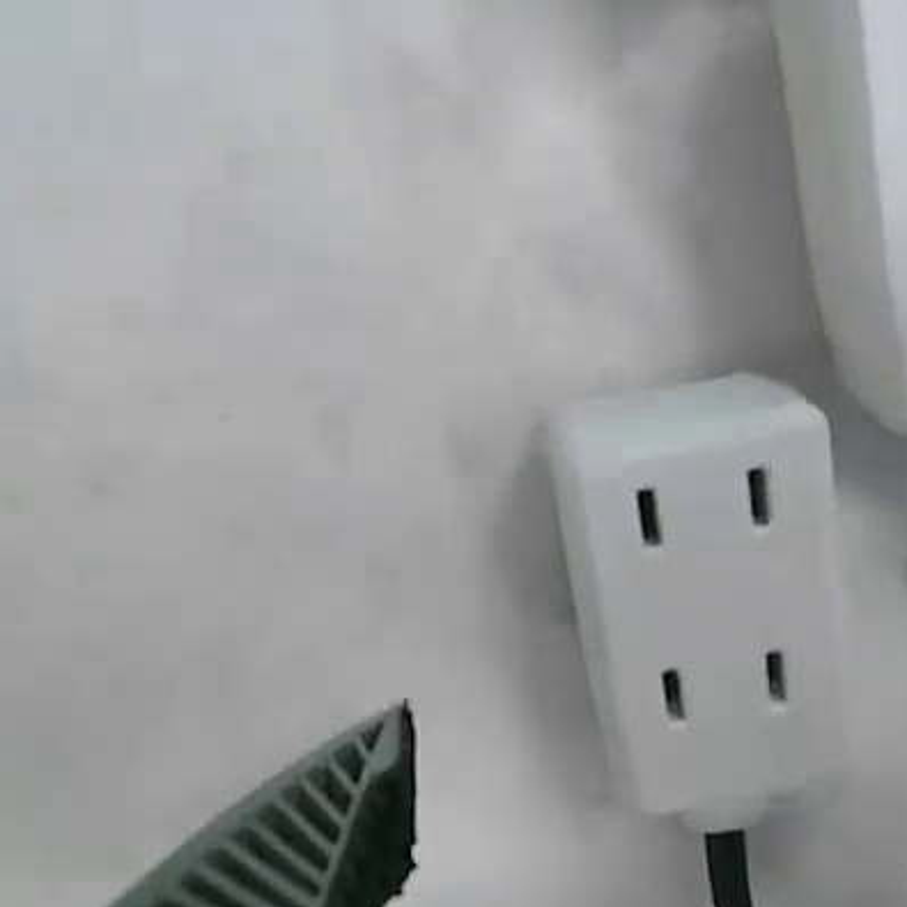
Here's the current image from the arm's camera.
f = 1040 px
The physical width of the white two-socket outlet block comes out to 29mm.
